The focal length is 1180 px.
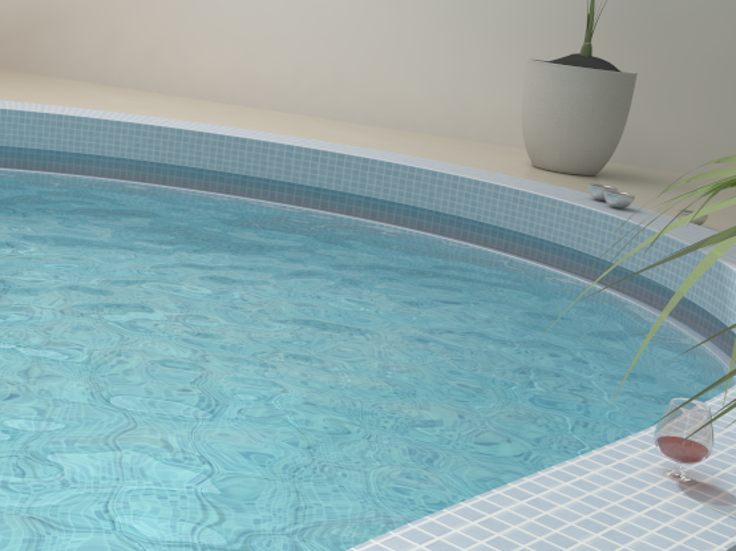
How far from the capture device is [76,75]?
906cm

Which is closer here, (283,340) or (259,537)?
(259,537)

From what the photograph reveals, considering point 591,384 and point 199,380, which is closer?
point 199,380

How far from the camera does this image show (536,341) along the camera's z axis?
427 centimetres

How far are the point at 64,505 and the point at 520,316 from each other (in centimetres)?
250

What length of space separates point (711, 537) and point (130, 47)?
302 inches

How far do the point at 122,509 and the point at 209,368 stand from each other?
3.32 ft

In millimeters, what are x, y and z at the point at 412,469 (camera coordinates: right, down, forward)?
(108, 475, 2925)

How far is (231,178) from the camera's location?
6423 millimetres

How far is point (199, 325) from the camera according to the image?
12.7 feet

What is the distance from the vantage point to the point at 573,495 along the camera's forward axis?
6.59 feet

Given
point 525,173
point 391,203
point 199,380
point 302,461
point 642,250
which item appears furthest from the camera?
point 525,173

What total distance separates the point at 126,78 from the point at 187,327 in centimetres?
554

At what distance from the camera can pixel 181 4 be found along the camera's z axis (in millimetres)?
8742

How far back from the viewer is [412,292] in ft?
15.6

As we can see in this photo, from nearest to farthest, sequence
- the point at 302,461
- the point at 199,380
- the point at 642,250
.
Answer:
the point at 302,461, the point at 199,380, the point at 642,250

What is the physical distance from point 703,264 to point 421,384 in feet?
7.96

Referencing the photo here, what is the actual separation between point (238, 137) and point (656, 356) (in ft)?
9.23

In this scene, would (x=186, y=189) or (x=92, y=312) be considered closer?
(x=92, y=312)

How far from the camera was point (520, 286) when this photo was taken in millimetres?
5142

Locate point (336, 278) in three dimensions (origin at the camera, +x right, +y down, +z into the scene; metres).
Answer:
(-0.13, 0.01, 4.82)

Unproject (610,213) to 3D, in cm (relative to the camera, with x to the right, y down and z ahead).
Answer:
(107, -28, 527)

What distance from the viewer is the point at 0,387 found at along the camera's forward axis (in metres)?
3.07
